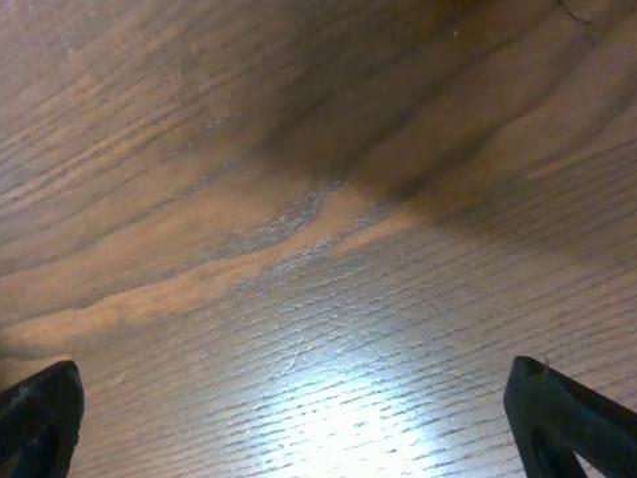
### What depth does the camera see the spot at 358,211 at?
Maybe 0.174m.

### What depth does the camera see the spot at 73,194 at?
Maybe 0.198m.

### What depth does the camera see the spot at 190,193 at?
Maybe 0.187m.

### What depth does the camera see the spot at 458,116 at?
Maybe 0.165m.

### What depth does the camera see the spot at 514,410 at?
Maybe 0.093m.

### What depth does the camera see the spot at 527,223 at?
Maybe 0.162m.

